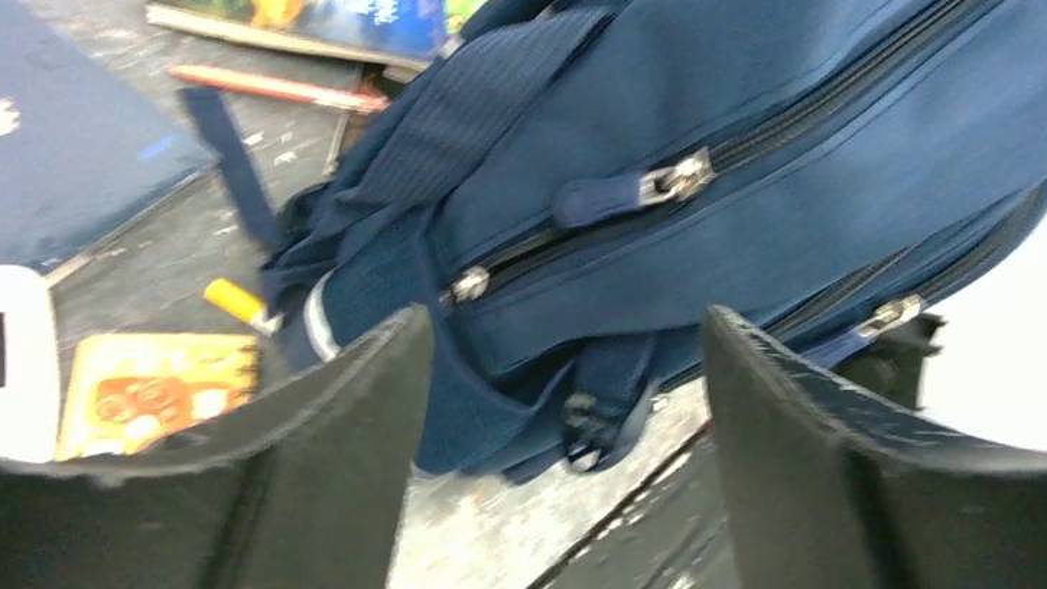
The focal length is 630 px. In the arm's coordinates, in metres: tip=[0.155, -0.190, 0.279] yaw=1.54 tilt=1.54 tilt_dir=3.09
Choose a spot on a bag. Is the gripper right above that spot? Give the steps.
Bag: pixel (766, 101)
Spot straight below the gripper: (304, 541)
Gap right in the picture ≈ 0.055 m
Gap up in the picture ≈ 0.080 m
Picture right, in the arm's axes = (cos(yaw), sin(yaw)) = (cos(1.54), sin(1.54)) = (0.031, 1.000)
Picture up, in the arm's axes = (-sin(yaw), cos(yaw)) = (-1.000, 0.031)
Move = gap right · picture right + gap up · picture up = 0.055 · (0.031, 1.000) + 0.080 · (-1.000, 0.031) = (-0.078, 0.057) m
Target = tip + move = (0.155, -0.190) + (-0.078, 0.057) = (0.077, -0.133) m
Length of the move = √((-0.078)² + 0.057²) = 0.097 m
Lined up (within 0.02 m)? 0.097 ≥ 0.02, so no
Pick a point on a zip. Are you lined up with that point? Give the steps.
Zip: pixel (626, 202)
Spot straight below the gripper: (304, 541)
Gap right in the picture ≈ 0.037 m
Gap up in the picture ≈ 0.069 m
Picture right, in the arm's axes = (cos(yaw), sin(yaw)) = (cos(1.54), sin(1.54)) = (0.031, 1.000)
Picture up, in the arm's axes = (-sin(yaw), cos(yaw)) = (-1.000, 0.031)
Move = gap right · picture right + gap up · picture up = 0.037 · (0.031, 1.000) + 0.069 · (-1.000, 0.031) = (-0.068, 0.039) m
Target = tip + move = (0.155, -0.190) + (-0.068, 0.039) = (0.087, -0.151) m
Length of the move = √((-0.068)² + 0.039²) = 0.078 m
Lined up (within 0.02 m)? 0.078 ≥ 0.02, so no
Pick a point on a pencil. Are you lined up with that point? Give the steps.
Pencil: pixel (218, 77)
Spot straight below the gripper: (304, 541)
Gap right in the picture ≈ -0.133 m
Gap up in the picture ≈ 0.284 m
Picture right, in the arm's axes = (cos(yaw), sin(yaw)) = (cos(1.54), sin(1.54)) = (0.031, 1.000)
Picture up, in the arm's axes = (-sin(yaw), cos(yaw)) = (-1.000, 0.031)
Move = gap right · picture right + gap up · picture up = -0.133 · (0.031, 1.000) + 0.284 · (-1.000, 0.031) = (-0.288, -0.124) m
Target = tip + move = (0.155, -0.190) + (-0.288, -0.124) = (-0.133, -0.314) m
Length of the move = √((-0.288)² + (-0.124)²) = 0.314 m
Lined up (within 0.02 m)? 0.314 ≥ 0.02, so no
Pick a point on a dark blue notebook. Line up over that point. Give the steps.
Dark blue notebook: pixel (72, 155)
Spot straight below the gripper: (304, 541)
Gap right in the picture ≈ -0.176 m
Gap up in the picture ≈ 0.177 m
Picture right, in the arm's axes = (cos(yaw), sin(yaw)) = (cos(1.54), sin(1.54)) = (0.031, 1.000)
Picture up, in the arm's axes = (-sin(yaw), cos(yaw)) = (-1.000, 0.031)
Move = gap right · picture right + gap up · picture up = -0.176 · (0.031, 1.000) + 0.177 · (-1.000, 0.031) = (-0.182, -0.171) m
Target = tip + move = (0.155, -0.190) + (-0.182, -0.171) = (-0.027, -0.361) m
Length of the move = √((-0.182)² + (-0.171)²) = 0.250 m
Lined up before the move (within 0.02 m)? 0.250 ≥ 0.02, so no
